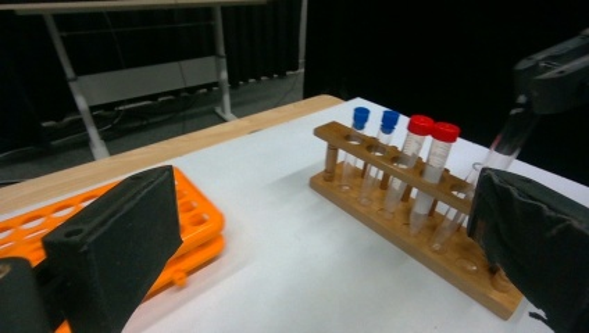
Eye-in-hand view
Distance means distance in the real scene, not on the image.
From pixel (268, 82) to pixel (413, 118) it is 2.43 m.
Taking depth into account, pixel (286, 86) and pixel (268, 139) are 2.10 m apart.
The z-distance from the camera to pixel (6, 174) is 1.41 m.
